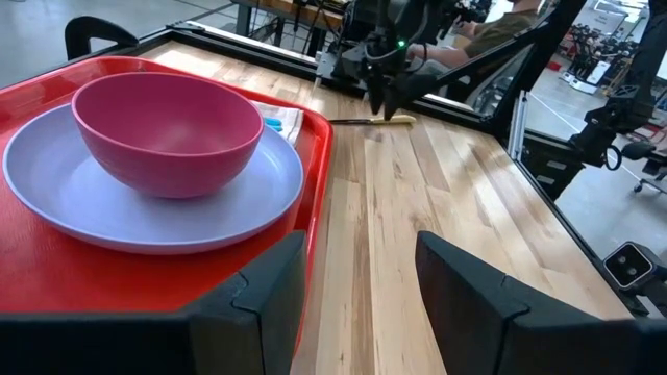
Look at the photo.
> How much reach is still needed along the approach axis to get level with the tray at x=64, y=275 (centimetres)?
10.2 centimetres from the fingertips.
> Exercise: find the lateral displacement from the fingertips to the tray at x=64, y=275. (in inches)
7.9 inches left to line up with the tray at x=64, y=275.
